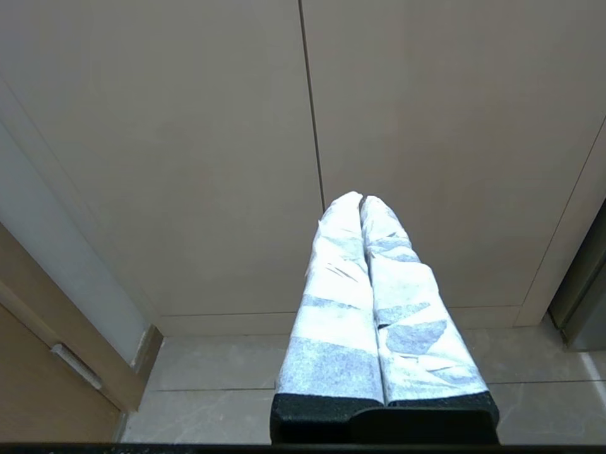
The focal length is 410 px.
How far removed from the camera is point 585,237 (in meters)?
0.839

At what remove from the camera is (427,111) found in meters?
0.627

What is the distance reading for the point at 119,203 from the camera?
2.588 ft

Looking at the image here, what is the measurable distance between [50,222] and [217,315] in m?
0.449

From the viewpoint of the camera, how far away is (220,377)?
1045 millimetres

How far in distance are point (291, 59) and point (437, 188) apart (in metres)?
0.342

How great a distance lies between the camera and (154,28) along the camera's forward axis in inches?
22.01

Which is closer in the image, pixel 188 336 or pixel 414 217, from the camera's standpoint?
pixel 414 217

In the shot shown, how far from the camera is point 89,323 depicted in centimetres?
84.6

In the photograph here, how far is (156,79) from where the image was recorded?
0.610 m

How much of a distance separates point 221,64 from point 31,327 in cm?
54.4

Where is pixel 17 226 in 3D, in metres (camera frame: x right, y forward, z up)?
(-0.462, 0.684, 0.000)

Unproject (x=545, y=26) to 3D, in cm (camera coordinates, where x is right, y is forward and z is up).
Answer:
(32.3, 53.0, 26.8)

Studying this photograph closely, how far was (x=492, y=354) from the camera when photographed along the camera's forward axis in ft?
3.250

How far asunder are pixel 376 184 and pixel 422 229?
0.153m

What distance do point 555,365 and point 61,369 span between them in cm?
107.7

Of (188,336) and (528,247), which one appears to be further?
(188,336)

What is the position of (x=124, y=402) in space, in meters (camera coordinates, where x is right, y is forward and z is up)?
(-0.411, 0.959, -0.406)

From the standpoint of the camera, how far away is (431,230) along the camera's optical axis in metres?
0.808

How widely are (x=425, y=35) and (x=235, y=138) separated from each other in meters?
0.324

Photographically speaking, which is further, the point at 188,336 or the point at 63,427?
the point at 188,336
